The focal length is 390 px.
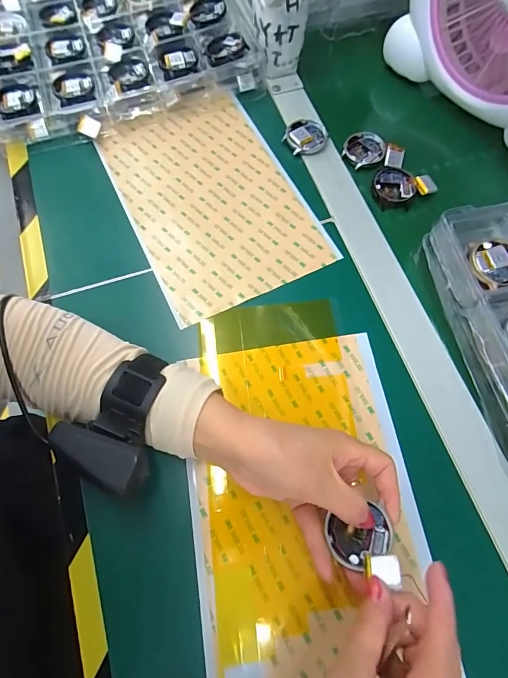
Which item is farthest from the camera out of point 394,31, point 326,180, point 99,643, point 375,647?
point 394,31

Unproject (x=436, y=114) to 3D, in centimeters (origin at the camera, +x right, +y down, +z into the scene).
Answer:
(22.6, -27.8, 48.3)

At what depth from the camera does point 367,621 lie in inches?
8.42

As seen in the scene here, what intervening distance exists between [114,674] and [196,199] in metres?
0.395

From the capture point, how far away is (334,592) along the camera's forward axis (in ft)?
0.916

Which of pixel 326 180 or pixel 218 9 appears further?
pixel 218 9

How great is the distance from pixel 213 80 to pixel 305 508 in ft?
1.446

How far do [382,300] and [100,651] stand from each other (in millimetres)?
342

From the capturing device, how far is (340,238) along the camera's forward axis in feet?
1.270

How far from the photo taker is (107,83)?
0.433 m

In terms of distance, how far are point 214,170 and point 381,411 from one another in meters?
0.295

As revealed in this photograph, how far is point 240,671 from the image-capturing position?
263 mm

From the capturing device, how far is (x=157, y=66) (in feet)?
1.440

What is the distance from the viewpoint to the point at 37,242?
40.7cm

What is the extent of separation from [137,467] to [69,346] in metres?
0.098

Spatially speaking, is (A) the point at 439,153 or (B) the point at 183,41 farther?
(A) the point at 439,153

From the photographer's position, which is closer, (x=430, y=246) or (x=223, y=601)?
(x=223, y=601)

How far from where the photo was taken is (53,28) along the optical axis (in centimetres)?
46.3

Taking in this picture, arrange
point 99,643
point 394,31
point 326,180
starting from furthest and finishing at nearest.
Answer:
point 394,31
point 326,180
point 99,643

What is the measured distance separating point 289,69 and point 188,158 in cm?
17.4

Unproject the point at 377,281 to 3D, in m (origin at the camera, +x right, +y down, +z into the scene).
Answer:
(0.112, -0.052, 0.355)

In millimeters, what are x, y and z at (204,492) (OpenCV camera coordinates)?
(-39, 118, 301)

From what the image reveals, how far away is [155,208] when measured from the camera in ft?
1.304
